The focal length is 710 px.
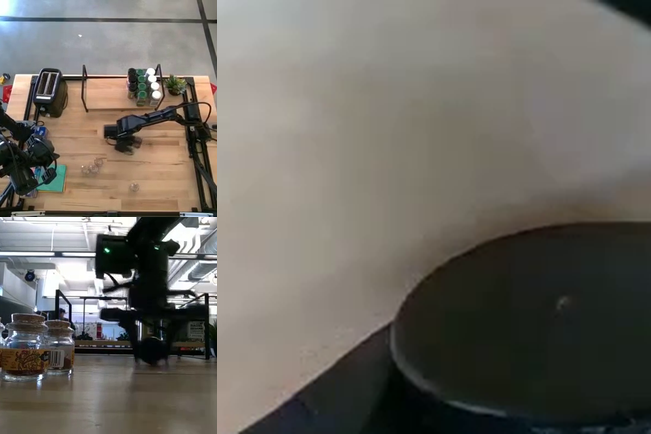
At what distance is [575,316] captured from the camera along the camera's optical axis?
8.2cm

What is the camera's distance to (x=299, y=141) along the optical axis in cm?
10.5

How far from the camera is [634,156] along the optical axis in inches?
3.99

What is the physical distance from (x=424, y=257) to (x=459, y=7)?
37 millimetres

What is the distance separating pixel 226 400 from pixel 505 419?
6.6cm

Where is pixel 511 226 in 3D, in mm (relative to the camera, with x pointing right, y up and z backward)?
(12, -1, -106)

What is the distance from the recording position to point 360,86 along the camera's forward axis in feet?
0.332

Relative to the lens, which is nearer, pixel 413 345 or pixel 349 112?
pixel 413 345

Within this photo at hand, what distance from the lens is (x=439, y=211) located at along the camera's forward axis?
106mm

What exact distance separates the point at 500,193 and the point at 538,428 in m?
0.045

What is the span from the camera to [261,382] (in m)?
0.117

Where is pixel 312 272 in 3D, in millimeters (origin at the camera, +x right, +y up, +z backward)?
(-18, -9, -111)

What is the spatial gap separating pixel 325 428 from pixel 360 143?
0.152 ft

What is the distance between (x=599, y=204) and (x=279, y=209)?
0.155 feet

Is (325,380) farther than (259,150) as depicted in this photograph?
No

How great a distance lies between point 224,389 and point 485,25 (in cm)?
7.0

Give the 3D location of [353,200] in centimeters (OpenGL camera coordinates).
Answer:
(-1.1, 0.2, -10.7)

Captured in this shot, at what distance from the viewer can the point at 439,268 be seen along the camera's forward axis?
3.90 inches

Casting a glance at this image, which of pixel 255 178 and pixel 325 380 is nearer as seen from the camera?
pixel 325 380

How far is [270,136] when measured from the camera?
0.105m

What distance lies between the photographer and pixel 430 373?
0.251 ft
